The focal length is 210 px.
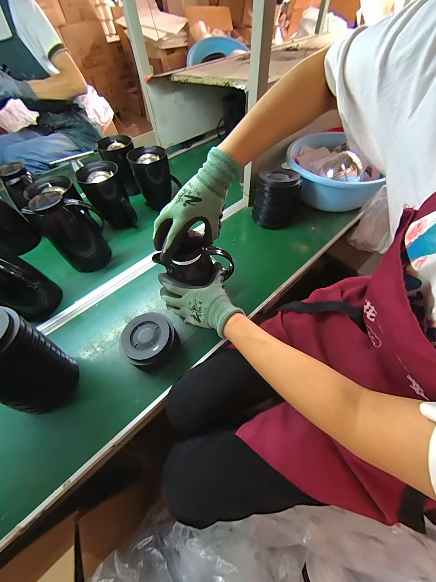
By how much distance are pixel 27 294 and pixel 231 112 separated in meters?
1.147

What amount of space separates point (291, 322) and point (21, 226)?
3.083 feet

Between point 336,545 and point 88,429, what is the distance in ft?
1.655

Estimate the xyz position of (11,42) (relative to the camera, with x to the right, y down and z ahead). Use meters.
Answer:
(-0.890, -1.072, 0.902)

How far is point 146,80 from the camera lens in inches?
31.61

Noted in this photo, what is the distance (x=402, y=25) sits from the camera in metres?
0.216

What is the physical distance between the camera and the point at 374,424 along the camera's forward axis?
0.673 ft

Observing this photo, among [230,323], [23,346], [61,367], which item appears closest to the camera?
[230,323]

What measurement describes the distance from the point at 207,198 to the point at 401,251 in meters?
0.258

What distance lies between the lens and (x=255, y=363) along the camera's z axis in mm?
305

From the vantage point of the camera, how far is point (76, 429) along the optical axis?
0.462 metres

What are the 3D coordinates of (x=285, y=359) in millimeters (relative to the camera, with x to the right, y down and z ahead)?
(93, 94, 287)

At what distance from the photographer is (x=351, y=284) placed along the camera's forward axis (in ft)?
1.445

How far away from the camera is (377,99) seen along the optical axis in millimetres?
252

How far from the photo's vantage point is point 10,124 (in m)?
1.317

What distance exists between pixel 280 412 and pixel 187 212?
1.355ft

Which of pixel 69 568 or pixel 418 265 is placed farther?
pixel 69 568

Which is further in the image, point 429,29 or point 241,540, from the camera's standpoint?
point 241,540

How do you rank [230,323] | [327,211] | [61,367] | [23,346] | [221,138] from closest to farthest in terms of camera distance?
[230,323], [23,346], [61,367], [327,211], [221,138]

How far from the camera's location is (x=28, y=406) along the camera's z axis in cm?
41.1

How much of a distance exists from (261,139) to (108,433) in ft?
2.000

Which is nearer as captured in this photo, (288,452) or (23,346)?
(288,452)

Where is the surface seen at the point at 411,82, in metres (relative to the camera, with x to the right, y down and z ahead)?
(0.205, -0.221, 0.222)
